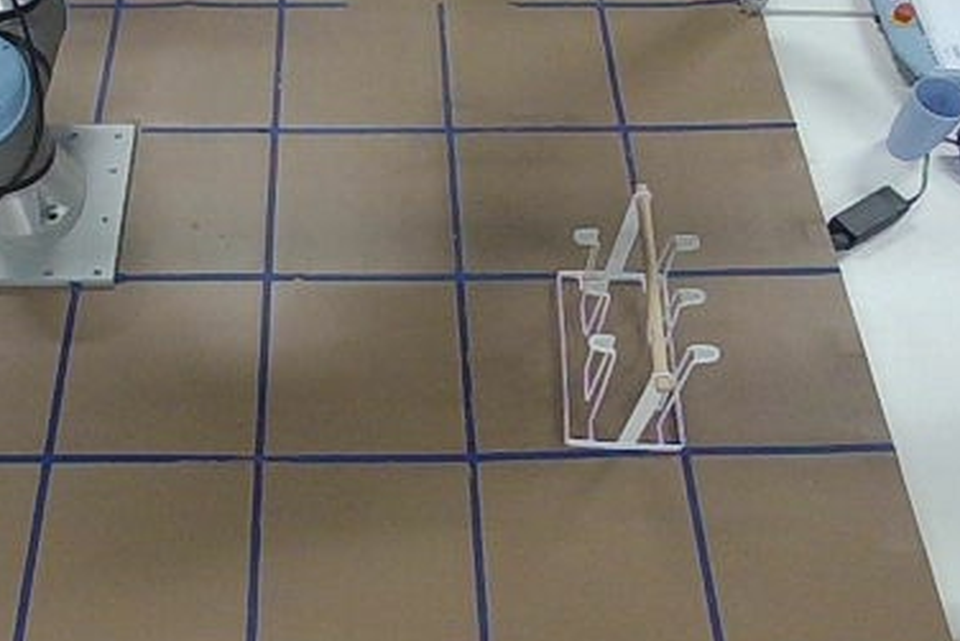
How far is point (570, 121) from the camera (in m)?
1.305
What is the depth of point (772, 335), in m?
1.132
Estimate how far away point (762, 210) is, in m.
1.225
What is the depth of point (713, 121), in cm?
129.9
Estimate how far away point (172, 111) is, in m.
1.315
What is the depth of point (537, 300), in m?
1.158
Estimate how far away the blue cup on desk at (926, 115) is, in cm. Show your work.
Edges: (897, 151), (954, 79)
True size ≈ 12.2 cm
Size in pixels = √((954 − 897)² + (151 − 79)²) = 92 px
Focal length ≈ 940 px
Depth = focal length × true size / size in pixels = 940 × 12.2 / 92 = 124.7 cm
